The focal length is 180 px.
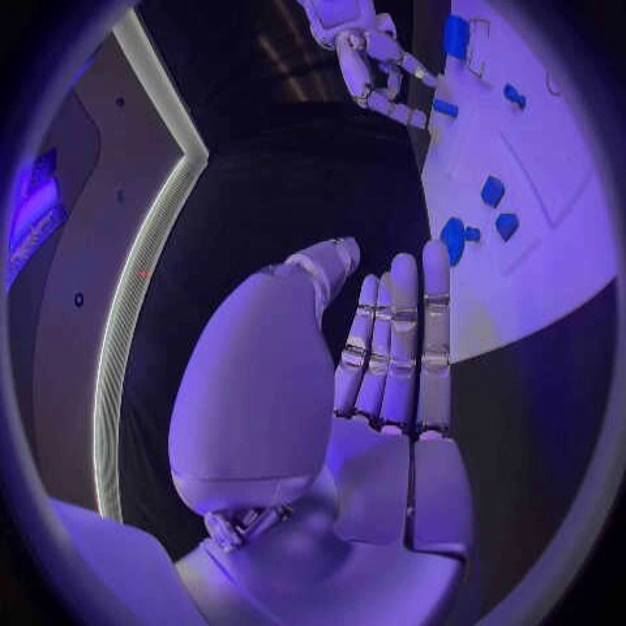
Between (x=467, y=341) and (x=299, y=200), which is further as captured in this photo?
(x=299, y=200)

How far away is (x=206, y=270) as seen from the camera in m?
0.96

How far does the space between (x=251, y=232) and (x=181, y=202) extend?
106.4 cm

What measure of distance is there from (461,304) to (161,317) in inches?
59.45

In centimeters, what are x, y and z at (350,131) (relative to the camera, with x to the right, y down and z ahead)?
(27.1, -109.4, 103.8)

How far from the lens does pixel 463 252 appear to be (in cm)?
18.8

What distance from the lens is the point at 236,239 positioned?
3.180ft

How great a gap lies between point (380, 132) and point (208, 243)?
4.565ft

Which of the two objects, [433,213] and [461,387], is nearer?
[461,387]

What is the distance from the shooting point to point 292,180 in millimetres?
1004

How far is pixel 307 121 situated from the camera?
3.811 ft

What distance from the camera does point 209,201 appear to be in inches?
45.92

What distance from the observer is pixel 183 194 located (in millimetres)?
1289

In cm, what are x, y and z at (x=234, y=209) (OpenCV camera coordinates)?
(-55.1, -56.7, 105.6)

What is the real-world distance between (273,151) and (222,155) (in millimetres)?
668

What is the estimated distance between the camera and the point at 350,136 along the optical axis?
40.20 inches

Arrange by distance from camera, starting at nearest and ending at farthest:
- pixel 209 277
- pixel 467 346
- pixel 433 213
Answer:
pixel 467 346, pixel 433 213, pixel 209 277

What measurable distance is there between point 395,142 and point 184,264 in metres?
1.61

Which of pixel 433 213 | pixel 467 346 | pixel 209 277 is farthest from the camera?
pixel 209 277

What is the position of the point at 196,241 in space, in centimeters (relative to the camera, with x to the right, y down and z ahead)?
(-85.3, -40.8, 106.4)

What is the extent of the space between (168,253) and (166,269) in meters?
0.13

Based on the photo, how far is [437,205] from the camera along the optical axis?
0.892 feet

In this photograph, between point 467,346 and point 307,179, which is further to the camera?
point 307,179
